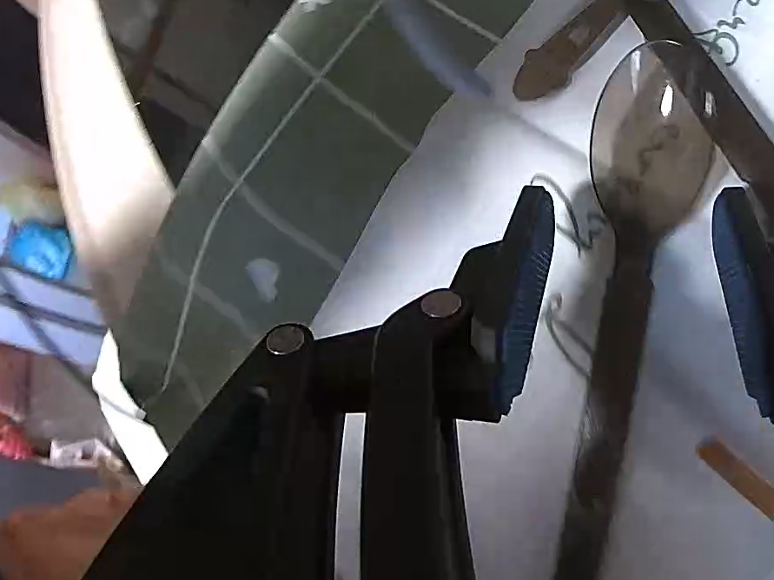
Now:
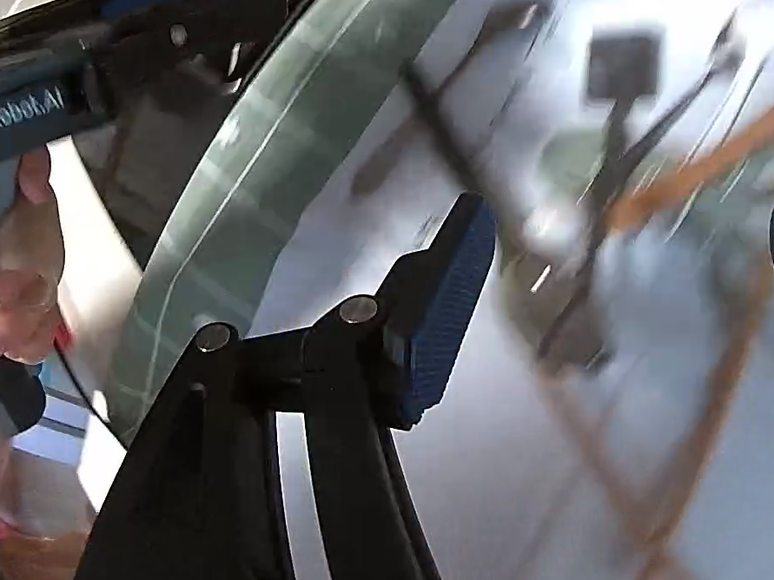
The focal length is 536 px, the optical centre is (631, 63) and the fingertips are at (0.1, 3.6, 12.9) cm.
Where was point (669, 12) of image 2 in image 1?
out of view
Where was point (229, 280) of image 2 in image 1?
[307, 215]
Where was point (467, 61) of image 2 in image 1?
out of view
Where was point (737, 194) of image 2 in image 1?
out of view
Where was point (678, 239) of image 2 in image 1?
out of view
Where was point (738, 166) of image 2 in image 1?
out of view
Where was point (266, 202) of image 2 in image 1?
[368, 104]
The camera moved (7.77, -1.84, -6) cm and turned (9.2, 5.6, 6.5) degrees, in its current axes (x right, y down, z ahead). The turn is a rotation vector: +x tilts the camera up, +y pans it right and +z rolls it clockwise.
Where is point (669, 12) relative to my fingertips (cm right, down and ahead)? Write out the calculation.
Same point in image 1: out of view, so can't triangulate
Depth ≈ 25.3 cm
Right of the camera = (x - centre x) × depth / focal length = (669 - 631) × 25.3 / 536 = 1.8 cm
Down from the camera = (y - centre y) × depth / focal length = (12 - 63) × 25.3 / 536 = -2.4 cm
Offset = (right, down, depth) - fingertips = (1.8, -2.4, 25.3) - (0.1, 3.6, 12.9) = (1.7, -6.0, 12.4) cm
Between the fingers? no
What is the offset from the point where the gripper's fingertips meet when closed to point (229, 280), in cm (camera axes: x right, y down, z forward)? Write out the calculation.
Same point in image 1: (307, 215)
Lens distortion: too large to triangulate
Depth ≈ 18.6 cm
Right of the camera ≈ -19.2 cm
Down from the camera ≈ 10.3 cm
Offset = (right, down, depth) - fingertips = (-19.2, 10.3, 18.6) - (0.1, 3.6, 12.9) = (-19.3, 6.7, 5.7) cm
Between the fingers? no
